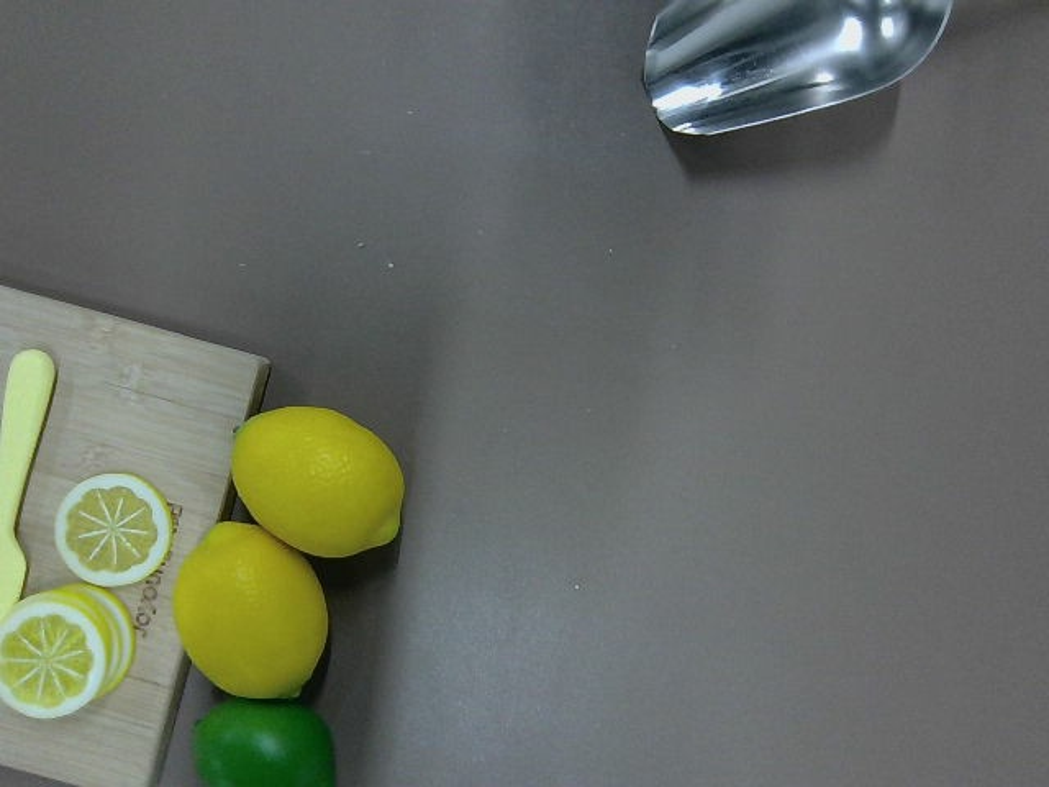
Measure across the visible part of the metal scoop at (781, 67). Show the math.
True span ≈ 13.3 cm
Edges: (644, 67), (915, 67)
Span in the image = 915 - 644 = 271 px
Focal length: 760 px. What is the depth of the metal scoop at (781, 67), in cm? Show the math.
Depth = focal length · true span / span in the image = 760 · 13.3 / 271 = 37.3 cm
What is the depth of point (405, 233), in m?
0.41
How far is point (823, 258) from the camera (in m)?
0.41
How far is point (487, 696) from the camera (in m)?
0.41
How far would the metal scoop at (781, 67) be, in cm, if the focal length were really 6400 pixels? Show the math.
Depth = focal length · true span / span in the image = 6400 · 13.3 / 271 = 314.1 cm
